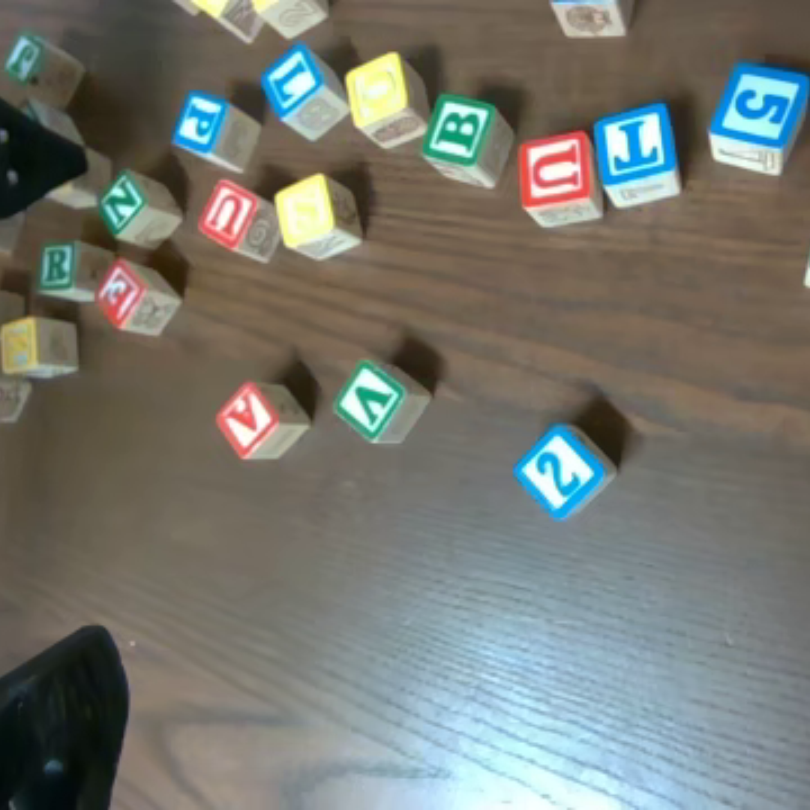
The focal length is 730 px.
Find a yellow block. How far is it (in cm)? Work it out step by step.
Pixel: (376, 79)
Endpoints: (352, 101), (404, 78)
Span in the image = sqrt((404 - 352)**2 + (101 - 78)**2) = 57 px
Physical span ~ 2.8 cm
Depth = focal length * physical span / span in the image = 730 * 2.8 / 57 = 35.9 cm
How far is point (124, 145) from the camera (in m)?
0.456
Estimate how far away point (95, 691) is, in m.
0.090
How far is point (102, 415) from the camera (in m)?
0.449
